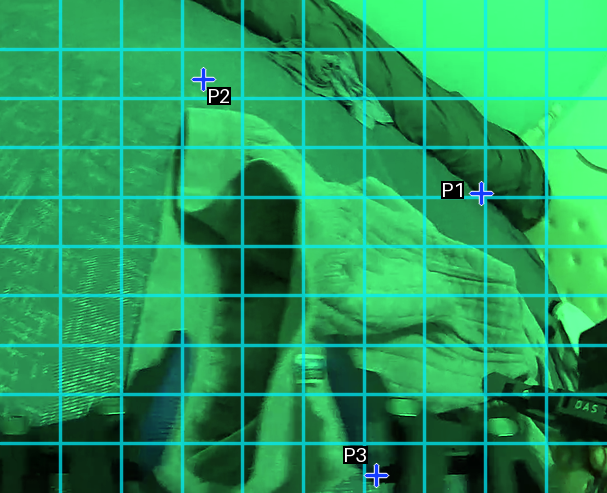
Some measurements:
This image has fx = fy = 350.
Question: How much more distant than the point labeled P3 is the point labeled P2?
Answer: Around 326 mm deeper.

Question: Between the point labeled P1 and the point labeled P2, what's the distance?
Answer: Approximately 1055 mm.

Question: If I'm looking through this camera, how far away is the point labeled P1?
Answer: It's about 1115 mm away.

